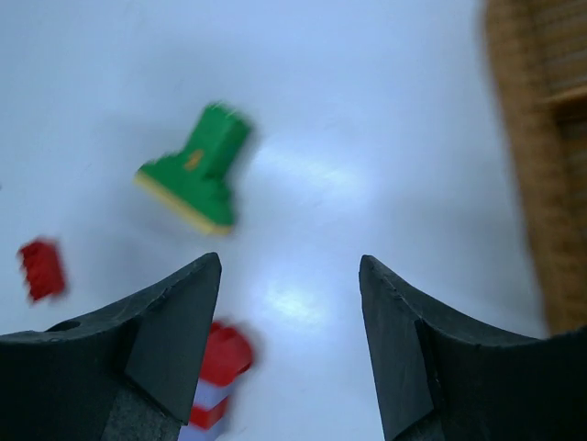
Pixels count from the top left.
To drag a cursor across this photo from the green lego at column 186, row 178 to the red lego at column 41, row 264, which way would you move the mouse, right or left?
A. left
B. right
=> A. left
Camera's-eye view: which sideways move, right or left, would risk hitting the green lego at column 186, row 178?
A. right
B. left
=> B. left
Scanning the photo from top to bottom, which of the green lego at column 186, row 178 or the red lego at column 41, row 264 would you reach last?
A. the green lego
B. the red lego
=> B. the red lego
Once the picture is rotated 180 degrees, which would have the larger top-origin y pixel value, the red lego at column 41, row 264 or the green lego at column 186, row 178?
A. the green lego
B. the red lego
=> A. the green lego
